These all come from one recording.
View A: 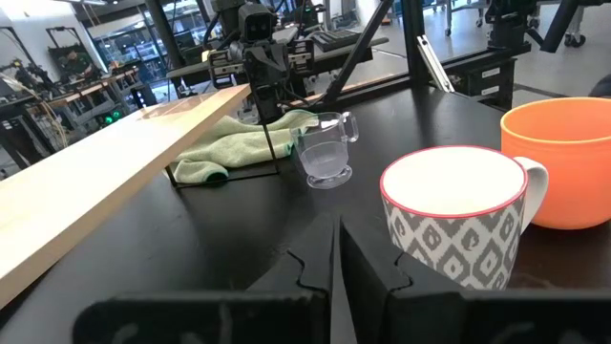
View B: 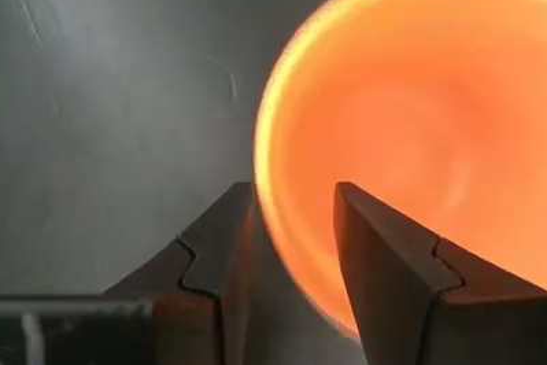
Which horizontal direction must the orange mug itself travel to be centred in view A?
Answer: left
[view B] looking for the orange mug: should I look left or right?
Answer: right
